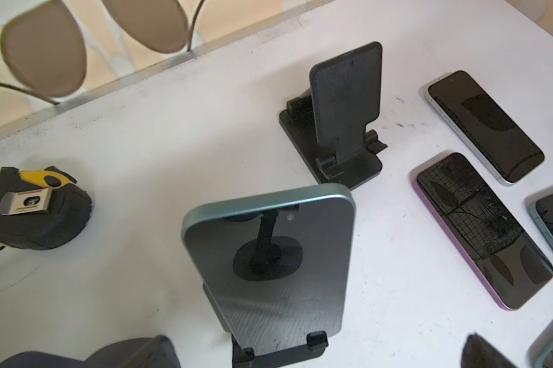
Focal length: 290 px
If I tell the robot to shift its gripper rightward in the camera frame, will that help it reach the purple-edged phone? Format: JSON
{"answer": "yes"}
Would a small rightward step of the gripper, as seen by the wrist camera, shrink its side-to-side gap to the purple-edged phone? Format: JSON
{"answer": "yes"}
